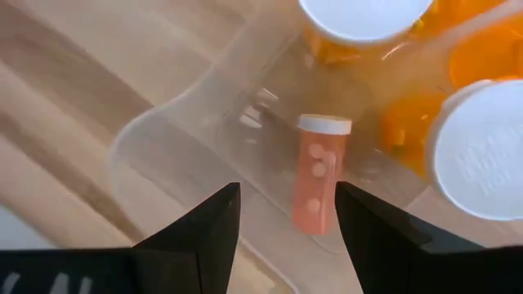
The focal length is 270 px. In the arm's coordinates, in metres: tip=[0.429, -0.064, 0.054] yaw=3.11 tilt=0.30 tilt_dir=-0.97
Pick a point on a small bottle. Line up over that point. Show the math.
Small bottle: pixel (325, 130)
Going straight down, the gripper lands at: (299, 171)
Error right in the picture ≈ 0.013 m
Error up in the picture ≈ 0.023 m
Picture right, in the arm's axes = (cos(yaw), sin(yaw)) = (cos(3.11), sin(3.11)) = (-1.000, 0.032)
Picture up, in the arm's axes = (-sin(yaw), cos(yaw)) = (-0.032, -1.000)
Move = error right × picture right + error up × picture up = 0.013 × (-1.000, 0.032) + 0.023 × (-0.032, -1.000) = (-0.014, -0.023) m
Goal = tip + move = (0.429, -0.064) + (-0.014, -0.023) = (0.415, -0.087) m
Distance to move = √((-0.014)² + (-0.023)²) = 0.027 m
Lined up to begin with (within 0.02 m)? 0.027 ≥ 0.02, so no
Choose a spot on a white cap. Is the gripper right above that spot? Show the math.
White cap: pixel (475, 140)
Going straight down, the gripper lands at: (299, 171)
Error right in the picture ≈ 0.058 m
Error up in the picture ≈ 0.023 m
Picture right, in the arm's axes = (cos(yaw), sin(yaw)) = (cos(3.11), sin(3.11)) = (-1.000, 0.032)
Picture up, in the arm's axes = (-sin(yaw), cos(yaw)) = (-0.032, -1.000)
Move = error right × picture right + error up × picture up = 0.058 × (-1.000, 0.032) + 0.023 × (-0.032, -1.000) = (-0.059, -0.021) m
Goal = tip + move = (0.429, -0.064) + (-0.059, -0.021) = (0.370, -0.085) m
Distance to move = √((-0.059)² + (-0.021)²) = 0.063 m
Lined up (within 0.02 m)? 0.063 ≥ 0.02, so no
